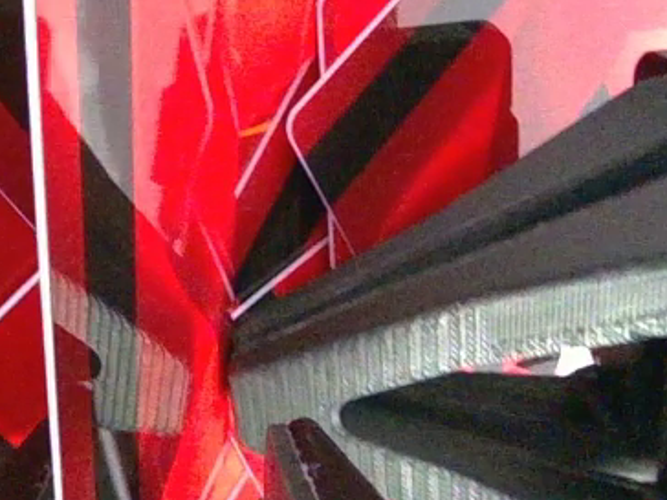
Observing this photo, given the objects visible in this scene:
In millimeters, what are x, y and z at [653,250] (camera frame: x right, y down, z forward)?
(34, 0, 95)

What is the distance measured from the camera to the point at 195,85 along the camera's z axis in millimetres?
98

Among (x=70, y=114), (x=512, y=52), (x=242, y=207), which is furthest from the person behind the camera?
(x=512, y=52)

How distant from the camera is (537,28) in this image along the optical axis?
0.515 ft

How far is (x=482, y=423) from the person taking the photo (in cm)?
12.9

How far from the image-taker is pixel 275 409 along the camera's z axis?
0.377ft

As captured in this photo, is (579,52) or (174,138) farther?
(579,52)

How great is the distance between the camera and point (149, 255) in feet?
0.327

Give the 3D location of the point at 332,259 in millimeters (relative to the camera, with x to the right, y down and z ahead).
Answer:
(-1, 1, 131)

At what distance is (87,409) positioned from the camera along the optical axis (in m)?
0.100

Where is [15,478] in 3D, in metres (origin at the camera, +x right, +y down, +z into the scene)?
(-0.029, 0.021, 0.071)

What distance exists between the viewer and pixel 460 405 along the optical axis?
0.131 meters

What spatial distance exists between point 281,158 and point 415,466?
46 mm

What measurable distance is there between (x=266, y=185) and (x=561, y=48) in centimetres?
8.0

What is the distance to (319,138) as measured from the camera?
12.0 cm

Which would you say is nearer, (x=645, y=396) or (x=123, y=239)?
(x=123, y=239)

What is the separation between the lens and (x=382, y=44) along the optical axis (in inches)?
4.90

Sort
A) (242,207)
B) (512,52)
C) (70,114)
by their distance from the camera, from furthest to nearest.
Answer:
1. (512,52)
2. (242,207)
3. (70,114)

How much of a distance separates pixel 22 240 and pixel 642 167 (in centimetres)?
8.1

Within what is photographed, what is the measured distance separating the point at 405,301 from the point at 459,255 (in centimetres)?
1.3

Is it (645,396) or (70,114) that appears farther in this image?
(645,396)

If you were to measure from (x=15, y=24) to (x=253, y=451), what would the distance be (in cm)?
7.9
